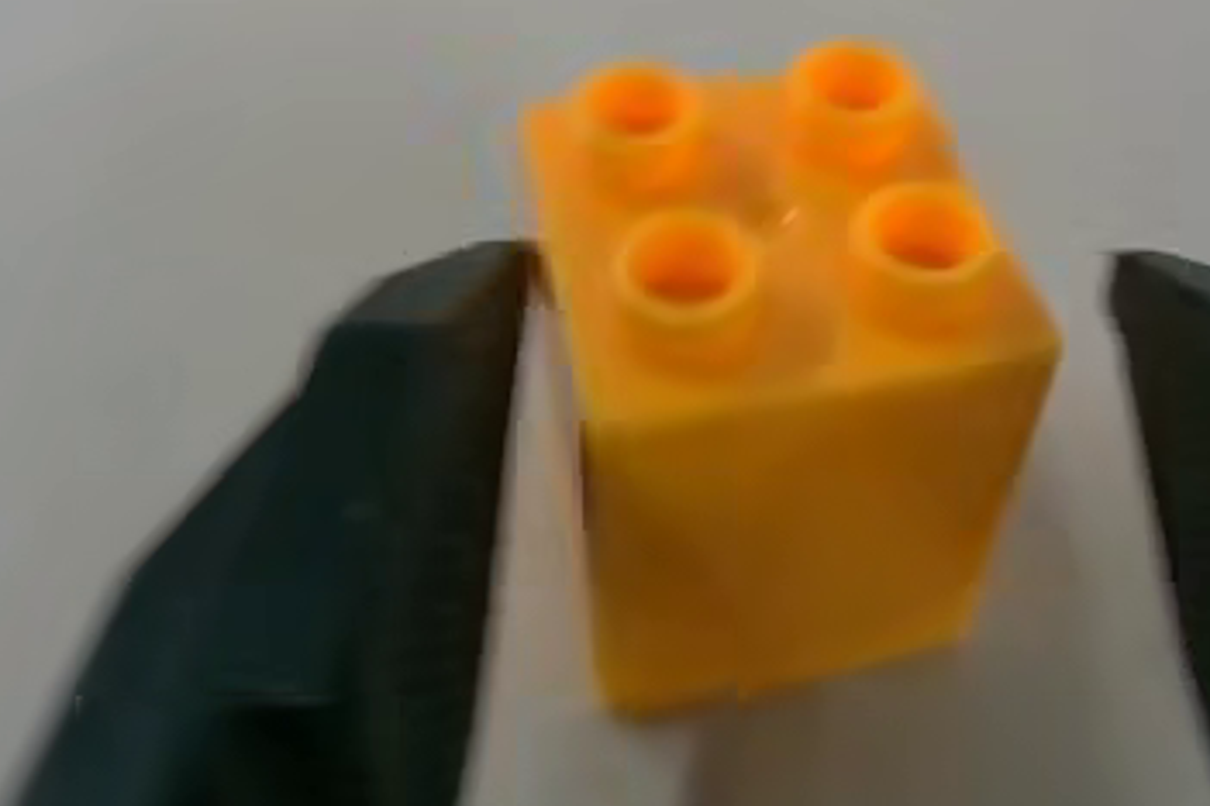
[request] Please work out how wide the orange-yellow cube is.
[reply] Something like 3.0 cm.
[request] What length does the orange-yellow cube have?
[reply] 4.6 cm or so.
